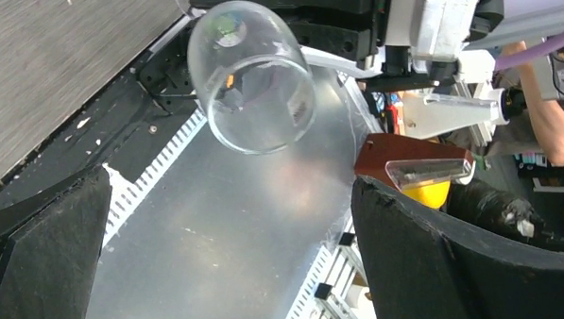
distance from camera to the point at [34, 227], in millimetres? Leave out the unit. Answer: 91
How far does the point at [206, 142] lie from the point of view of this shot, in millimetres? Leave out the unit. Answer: 578
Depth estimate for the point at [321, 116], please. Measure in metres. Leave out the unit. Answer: 0.779
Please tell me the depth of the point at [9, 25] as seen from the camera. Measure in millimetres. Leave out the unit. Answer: 390
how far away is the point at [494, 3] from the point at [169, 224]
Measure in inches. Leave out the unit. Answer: 17.0
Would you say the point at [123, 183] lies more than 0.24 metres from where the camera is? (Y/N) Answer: Y
